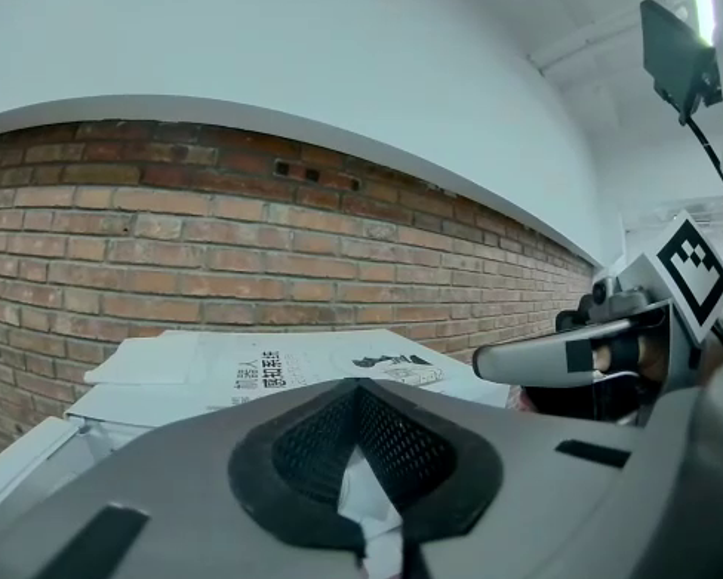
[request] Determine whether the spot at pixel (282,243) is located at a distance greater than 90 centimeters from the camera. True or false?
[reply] False.
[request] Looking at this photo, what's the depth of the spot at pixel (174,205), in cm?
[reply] Roughly 38.0 centimeters from the viewpoint.
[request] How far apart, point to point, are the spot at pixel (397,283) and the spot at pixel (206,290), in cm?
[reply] 49.4 centimeters or so.
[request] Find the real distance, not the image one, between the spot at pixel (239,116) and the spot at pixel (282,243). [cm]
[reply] ~29.4 centimeters
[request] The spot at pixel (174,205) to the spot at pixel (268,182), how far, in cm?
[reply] 22.4 centimeters or so.
